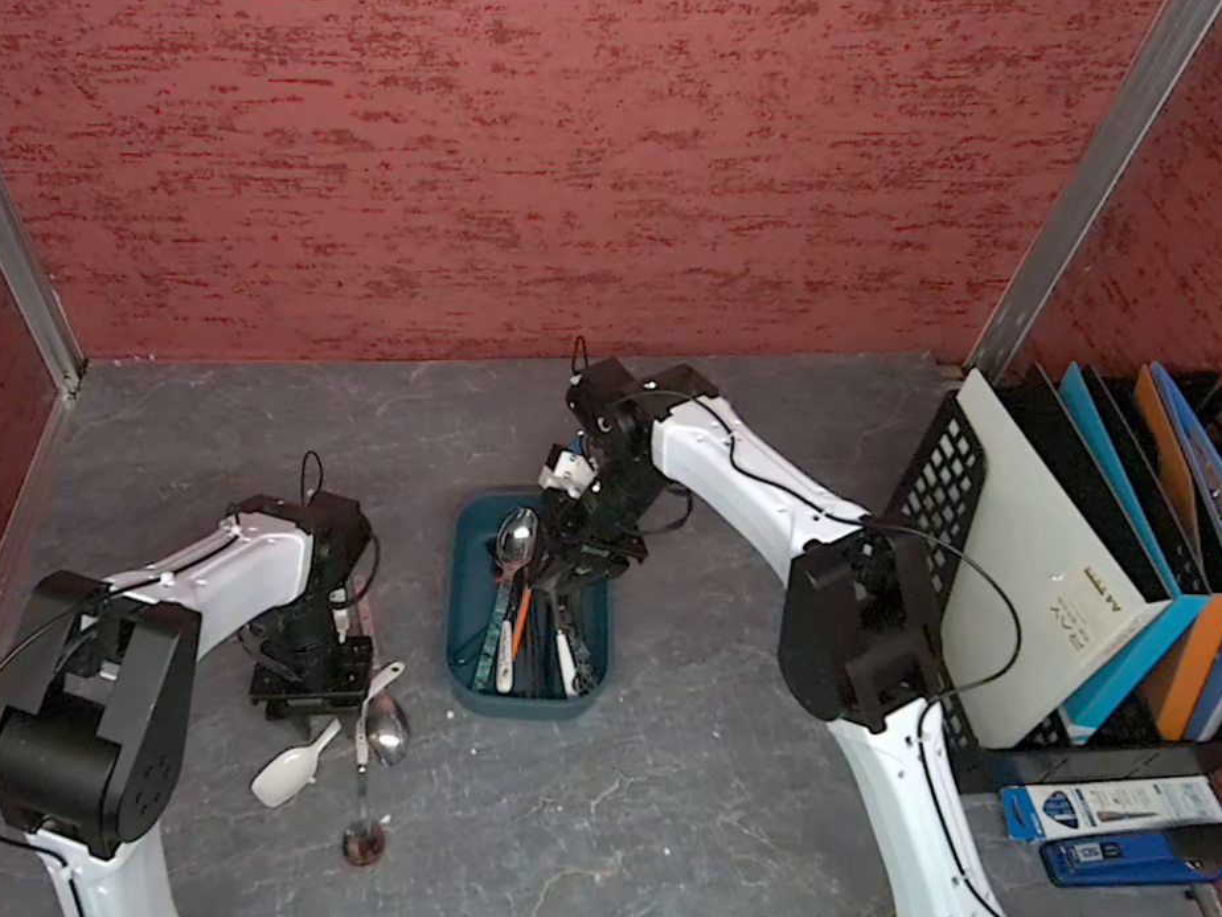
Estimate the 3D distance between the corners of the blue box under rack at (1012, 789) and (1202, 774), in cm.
17.9
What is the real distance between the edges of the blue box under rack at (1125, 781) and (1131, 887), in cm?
9.0
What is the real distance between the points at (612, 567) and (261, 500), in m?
0.343
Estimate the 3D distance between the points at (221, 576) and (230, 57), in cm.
58.9
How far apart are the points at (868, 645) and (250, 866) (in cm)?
55.9
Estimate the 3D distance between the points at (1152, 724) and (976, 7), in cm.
67.7
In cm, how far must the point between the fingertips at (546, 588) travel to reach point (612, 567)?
8.6
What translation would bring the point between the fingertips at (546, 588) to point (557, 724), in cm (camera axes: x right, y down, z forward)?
0.8, 12.8, -3.0
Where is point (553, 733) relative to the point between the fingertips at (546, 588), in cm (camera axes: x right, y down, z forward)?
0.4, 13.6, -3.3
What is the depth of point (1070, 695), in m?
0.774
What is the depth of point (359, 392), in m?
1.208
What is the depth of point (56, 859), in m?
0.540
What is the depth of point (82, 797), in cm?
49.3
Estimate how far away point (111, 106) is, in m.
0.989
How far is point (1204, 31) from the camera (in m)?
0.896
